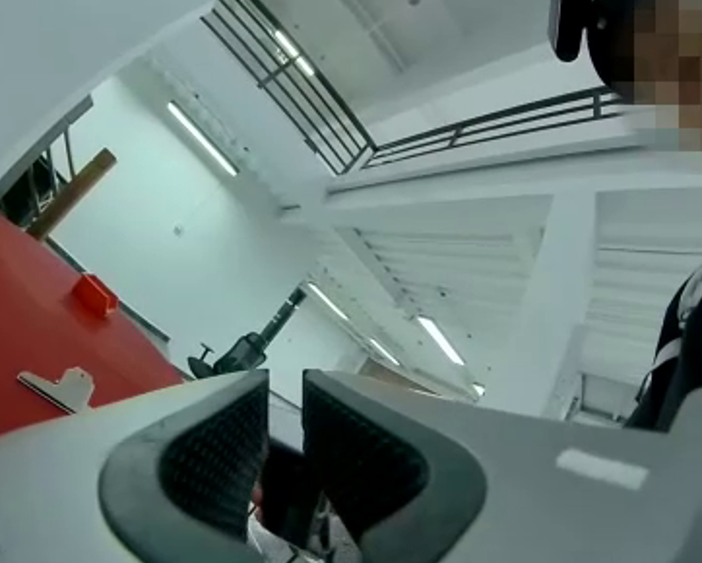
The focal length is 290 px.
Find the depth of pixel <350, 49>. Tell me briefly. 4.58 m.
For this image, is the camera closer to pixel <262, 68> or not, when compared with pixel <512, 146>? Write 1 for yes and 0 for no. 0
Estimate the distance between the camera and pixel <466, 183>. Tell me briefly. 1.94 m.
